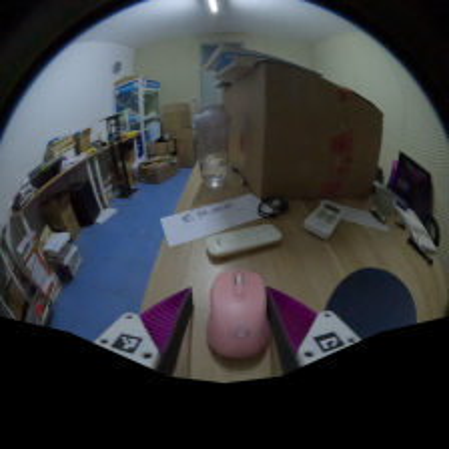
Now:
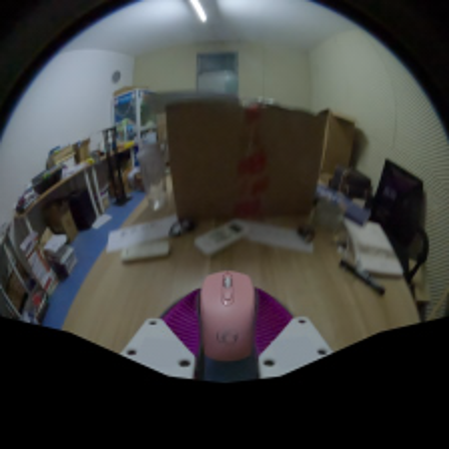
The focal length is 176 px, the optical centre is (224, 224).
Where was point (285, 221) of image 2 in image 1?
[358, 204]
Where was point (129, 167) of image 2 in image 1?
[132, 157]
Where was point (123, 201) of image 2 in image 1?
[127, 193]
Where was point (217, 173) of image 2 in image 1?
[313, 147]
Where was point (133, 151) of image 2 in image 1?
[136, 141]
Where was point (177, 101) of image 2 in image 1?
[276, 61]
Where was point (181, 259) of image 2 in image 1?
[298, 246]
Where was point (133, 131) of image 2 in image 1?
[135, 121]
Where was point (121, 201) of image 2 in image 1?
[125, 193]
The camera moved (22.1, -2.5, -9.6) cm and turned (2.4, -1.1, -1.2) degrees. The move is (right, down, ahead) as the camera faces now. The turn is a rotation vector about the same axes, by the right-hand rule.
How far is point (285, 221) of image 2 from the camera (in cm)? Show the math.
In image 1: (358, 204)
Lens distortion: too large to triangulate
Depth by eye ~ 48.6 cm
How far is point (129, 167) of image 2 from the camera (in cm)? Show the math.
In image 1: (132, 157)
Lens distortion: too large to triangulate
Depth by eye ~ 271.9 cm
